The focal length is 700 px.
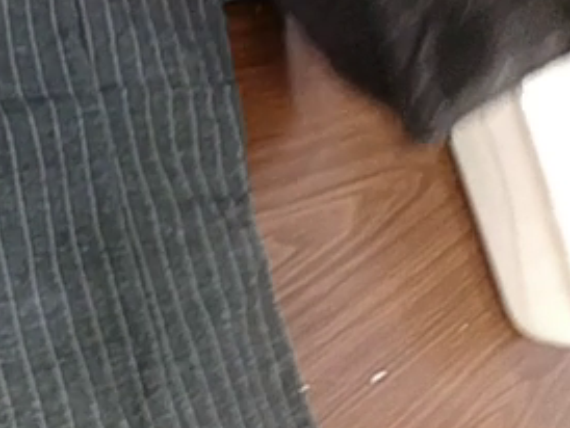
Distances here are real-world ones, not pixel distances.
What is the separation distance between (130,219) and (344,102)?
0.180m

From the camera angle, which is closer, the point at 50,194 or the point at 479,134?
the point at 50,194

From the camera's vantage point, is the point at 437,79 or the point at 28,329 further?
the point at 28,329

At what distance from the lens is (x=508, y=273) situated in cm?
49.0

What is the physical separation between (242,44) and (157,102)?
0.076 metres

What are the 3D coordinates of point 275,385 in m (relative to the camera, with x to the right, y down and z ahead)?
(-0.004, 0.083, 0.334)

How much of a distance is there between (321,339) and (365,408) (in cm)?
5.1

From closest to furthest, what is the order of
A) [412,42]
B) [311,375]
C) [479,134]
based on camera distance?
[412,42]
[311,375]
[479,134]

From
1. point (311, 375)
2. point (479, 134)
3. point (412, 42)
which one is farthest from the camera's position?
point (479, 134)

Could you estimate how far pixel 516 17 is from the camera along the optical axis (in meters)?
0.168

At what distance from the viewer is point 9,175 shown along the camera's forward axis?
0.259m

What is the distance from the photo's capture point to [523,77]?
0.182 metres

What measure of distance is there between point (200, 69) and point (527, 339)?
34.6 cm

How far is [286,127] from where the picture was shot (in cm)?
38.7

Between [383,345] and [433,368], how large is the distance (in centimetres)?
5.2

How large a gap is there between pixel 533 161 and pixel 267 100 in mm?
186

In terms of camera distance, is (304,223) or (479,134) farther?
(479,134)

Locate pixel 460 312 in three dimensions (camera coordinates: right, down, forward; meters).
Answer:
(0.122, 0.067, 0.471)

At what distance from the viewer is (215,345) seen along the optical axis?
318 millimetres

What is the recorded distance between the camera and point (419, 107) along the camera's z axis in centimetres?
20.7

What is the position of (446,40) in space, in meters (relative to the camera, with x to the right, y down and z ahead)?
(0.045, -0.048, 0.187)

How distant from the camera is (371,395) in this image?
0.388 m

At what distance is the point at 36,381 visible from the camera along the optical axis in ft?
0.812
